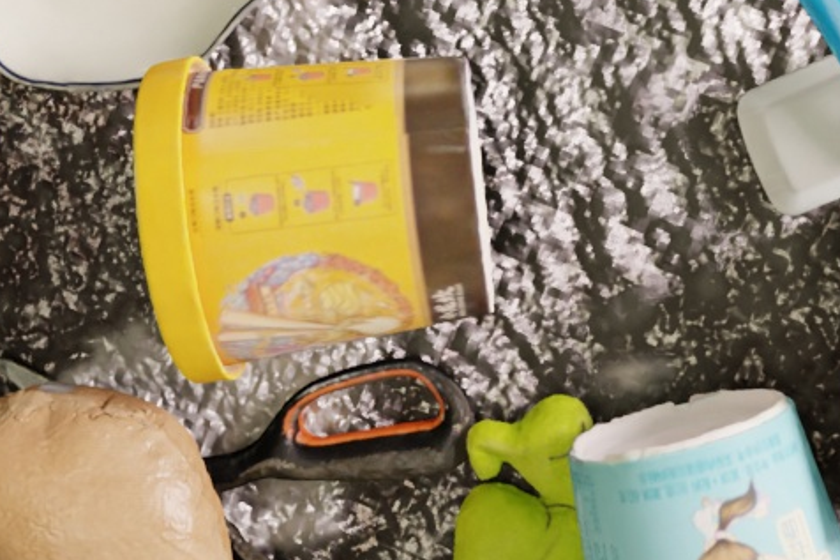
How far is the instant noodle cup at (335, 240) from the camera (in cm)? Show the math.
Edge pixels: (136, 219), (487, 219)
Physical size ≈ 12.8 cm
Size in the image = 487 - 136 = 351 px
Focal length ≈ 1620 px
Depth = focal length · physical size / size in the image = 1620 · 12.8 / 351 = 59.1 cm
